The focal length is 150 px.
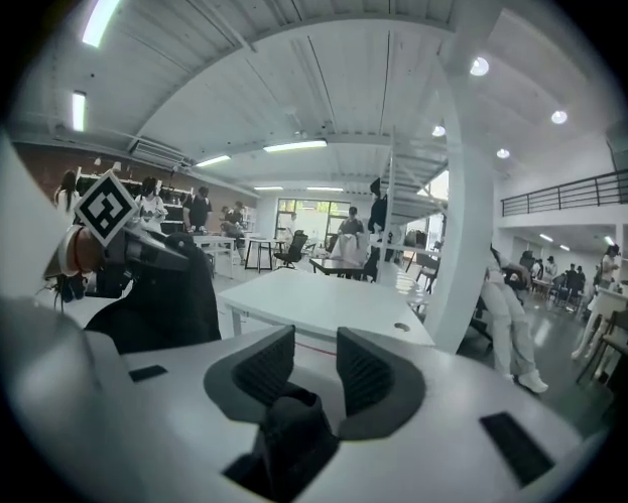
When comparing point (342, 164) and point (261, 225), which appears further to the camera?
point (261, 225)

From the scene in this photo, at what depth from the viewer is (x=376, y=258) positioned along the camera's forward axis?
1111 mm

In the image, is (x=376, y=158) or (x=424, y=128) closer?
(x=424, y=128)

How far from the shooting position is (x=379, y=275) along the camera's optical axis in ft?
3.522

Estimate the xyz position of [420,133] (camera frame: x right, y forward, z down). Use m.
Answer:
(1.462, 1.504, -1.642)

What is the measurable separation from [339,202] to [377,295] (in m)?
4.182

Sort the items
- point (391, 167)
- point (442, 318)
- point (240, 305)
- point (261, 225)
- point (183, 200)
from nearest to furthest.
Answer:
point (240, 305) → point (442, 318) → point (391, 167) → point (183, 200) → point (261, 225)

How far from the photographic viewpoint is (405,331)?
1.464ft

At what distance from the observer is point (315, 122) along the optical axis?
208.8 cm

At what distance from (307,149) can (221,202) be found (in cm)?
309.7

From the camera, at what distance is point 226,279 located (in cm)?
279.9

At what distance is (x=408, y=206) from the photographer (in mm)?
1322

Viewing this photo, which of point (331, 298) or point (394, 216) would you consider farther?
point (394, 216)

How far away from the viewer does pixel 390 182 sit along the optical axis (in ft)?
3.259

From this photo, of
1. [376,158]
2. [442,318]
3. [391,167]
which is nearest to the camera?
[442,318]

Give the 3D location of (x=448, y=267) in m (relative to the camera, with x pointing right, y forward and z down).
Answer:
(0.862, 0.778, 0.104)

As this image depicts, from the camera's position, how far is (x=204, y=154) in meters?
3.124

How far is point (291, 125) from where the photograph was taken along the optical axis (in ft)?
7.273

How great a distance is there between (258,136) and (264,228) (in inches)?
116.70

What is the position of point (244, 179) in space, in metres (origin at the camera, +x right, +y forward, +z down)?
(-2.250, 4.407, -2.302)

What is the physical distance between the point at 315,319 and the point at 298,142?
2.707 metres

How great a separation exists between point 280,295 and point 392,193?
39.85 inches

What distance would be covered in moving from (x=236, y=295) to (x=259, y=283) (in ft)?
0.590
